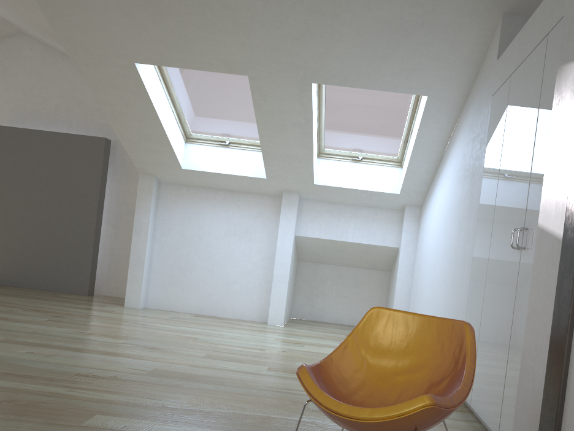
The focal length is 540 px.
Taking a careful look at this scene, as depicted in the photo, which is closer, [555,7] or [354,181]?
[555,7]

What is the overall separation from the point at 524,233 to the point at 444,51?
2172mm

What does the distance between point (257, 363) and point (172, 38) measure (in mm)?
2831

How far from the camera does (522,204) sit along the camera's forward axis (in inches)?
114

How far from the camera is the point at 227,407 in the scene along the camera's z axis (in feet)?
10.1

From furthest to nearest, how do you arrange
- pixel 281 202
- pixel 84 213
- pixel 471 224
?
pixel 84 213
pixel 281 202
pixel 471 224

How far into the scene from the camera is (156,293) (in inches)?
285

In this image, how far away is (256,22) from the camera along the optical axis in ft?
14.9

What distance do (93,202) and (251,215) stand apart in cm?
240

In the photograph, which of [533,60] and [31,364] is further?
[31,364]

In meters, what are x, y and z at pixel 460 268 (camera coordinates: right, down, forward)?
(1.38, 0.42, 4.23)

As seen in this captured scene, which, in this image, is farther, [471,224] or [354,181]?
[354,181]

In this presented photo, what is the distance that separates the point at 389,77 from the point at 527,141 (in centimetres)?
205

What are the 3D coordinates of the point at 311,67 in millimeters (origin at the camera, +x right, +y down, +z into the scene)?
(218, -1284, 4889)

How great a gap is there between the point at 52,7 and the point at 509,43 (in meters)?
3.64

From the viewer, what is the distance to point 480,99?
172 inches

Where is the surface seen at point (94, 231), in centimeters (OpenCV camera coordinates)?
(-270, 24, 793)

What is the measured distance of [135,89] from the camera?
18.5 feet

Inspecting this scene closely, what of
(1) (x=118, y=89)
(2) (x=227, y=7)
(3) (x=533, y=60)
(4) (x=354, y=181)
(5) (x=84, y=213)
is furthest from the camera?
(5) (x=84, y=213)

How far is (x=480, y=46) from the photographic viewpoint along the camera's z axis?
433 centimetres

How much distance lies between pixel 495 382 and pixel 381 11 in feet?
9.26

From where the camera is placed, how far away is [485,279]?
136 inches

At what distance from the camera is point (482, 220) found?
3.74 metres
